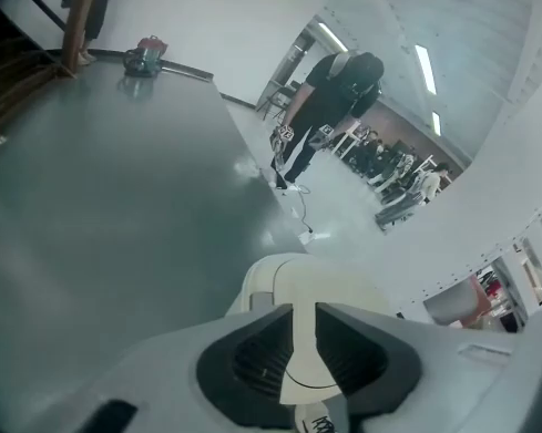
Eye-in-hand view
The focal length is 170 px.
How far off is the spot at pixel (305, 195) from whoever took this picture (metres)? Around 2.435 m
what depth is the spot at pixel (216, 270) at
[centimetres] Around 70.2 cm
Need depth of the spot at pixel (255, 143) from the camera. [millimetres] Around 2837 mm
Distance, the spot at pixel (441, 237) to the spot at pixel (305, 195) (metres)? Around 2.067 m
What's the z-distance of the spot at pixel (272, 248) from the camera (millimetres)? Around 899 mm
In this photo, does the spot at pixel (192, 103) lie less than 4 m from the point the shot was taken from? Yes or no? Yes
